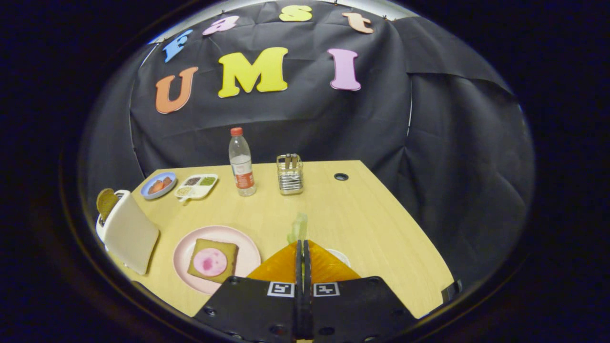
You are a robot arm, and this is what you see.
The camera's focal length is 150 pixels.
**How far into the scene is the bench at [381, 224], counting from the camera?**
approximately 14 in

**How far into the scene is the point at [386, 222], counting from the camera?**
approximately 14 in

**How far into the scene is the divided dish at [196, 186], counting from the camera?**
approximately 19 in

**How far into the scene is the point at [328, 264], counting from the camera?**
approximately 4 in

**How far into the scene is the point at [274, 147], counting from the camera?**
approximately 31 in

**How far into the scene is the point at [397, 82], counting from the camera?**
approximately 24 in

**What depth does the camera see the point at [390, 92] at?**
approximately 26 in

